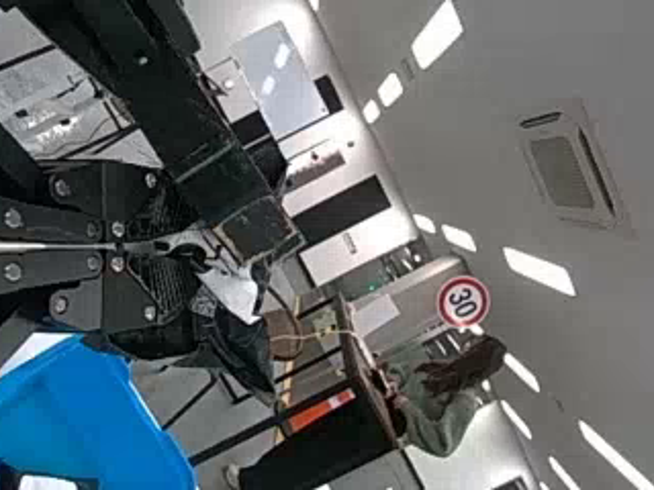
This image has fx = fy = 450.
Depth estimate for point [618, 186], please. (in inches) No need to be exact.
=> 102
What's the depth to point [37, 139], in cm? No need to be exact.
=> 197
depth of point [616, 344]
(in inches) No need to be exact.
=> 134
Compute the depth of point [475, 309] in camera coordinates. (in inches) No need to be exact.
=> 147
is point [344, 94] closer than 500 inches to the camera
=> Yes
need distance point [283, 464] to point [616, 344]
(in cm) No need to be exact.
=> 284
